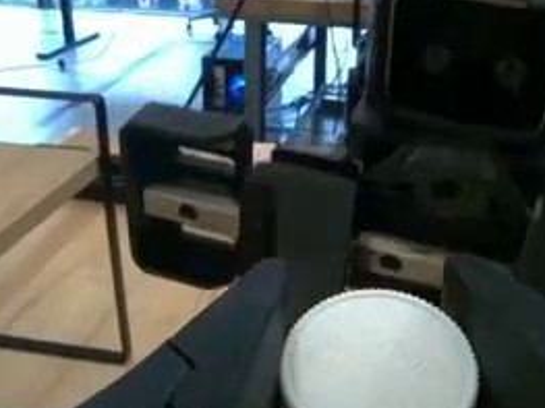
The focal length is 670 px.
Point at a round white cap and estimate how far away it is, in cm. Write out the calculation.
Pixel: (380, 365)
Edge pixels: (282, 385), (477, 385)
Size in the image = 477 − 282 = 195 px
True size ≈ 2.5 cm
Distance from the camera = focal length × true size / size in the image = 670 × 2.5 / 195 = 8.6 cm
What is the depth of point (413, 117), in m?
0.166
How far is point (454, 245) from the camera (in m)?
0.172
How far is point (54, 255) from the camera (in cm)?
56.0
